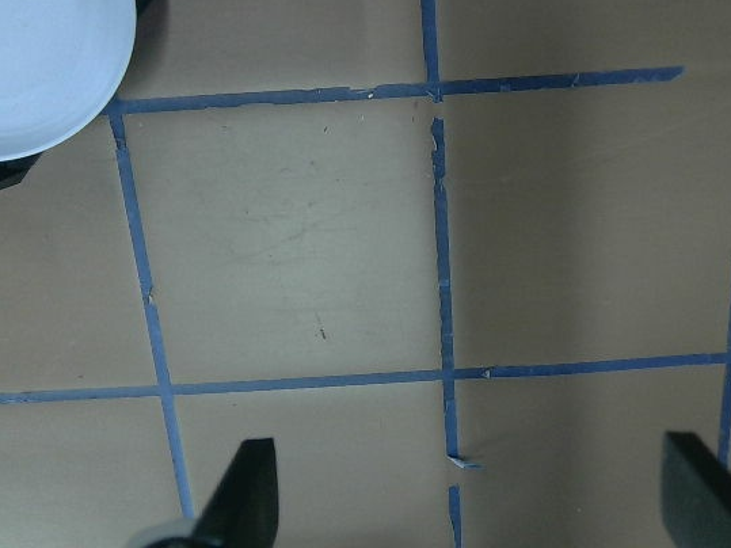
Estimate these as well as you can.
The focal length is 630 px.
Question: Is it a move to the right to line the TCP up with the plate located at (56, 11)?
Answer: No

Question: Tell me the distance from the camera to the plate located at (56, 11).
Answer: The camera is separated from the plate located at (56, 11) by 0.404 m.

Question: The plate located at (56, 11) - up or down from the gripper axis in the wrist image?
Answer: Aiming the end effector at the plate located at (56, 11) requires, in the camera image, a move up.

